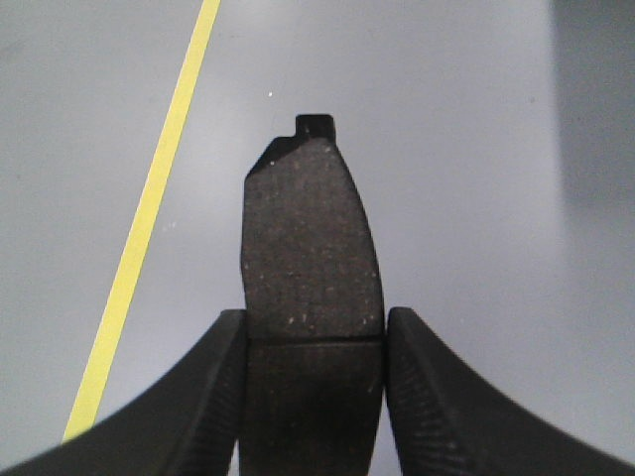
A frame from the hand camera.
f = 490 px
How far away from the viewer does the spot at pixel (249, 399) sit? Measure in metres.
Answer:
0.115
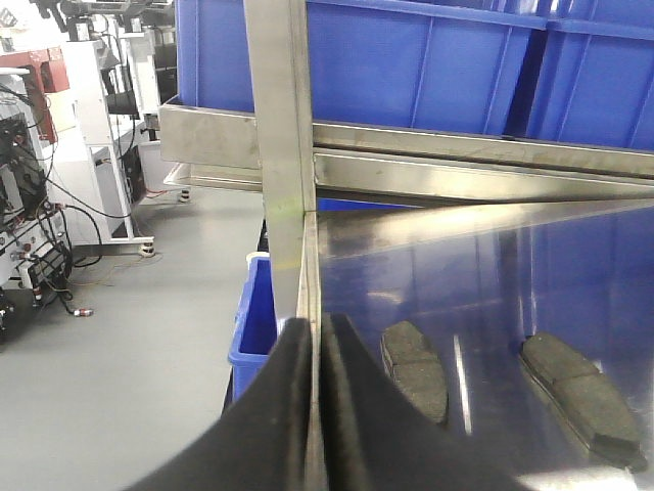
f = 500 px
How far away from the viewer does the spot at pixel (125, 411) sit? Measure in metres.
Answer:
1.439
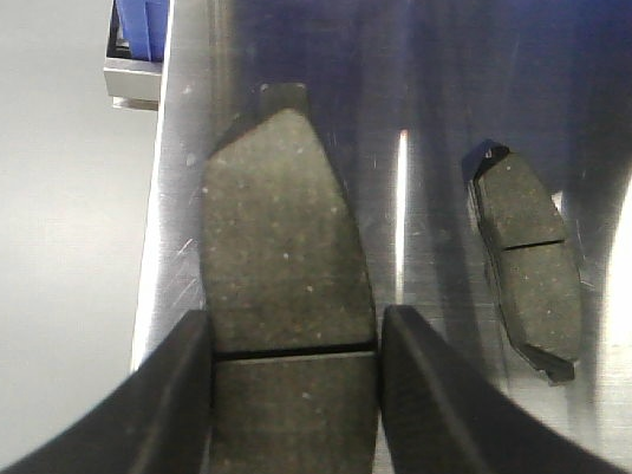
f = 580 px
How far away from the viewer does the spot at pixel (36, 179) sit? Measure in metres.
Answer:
1.067
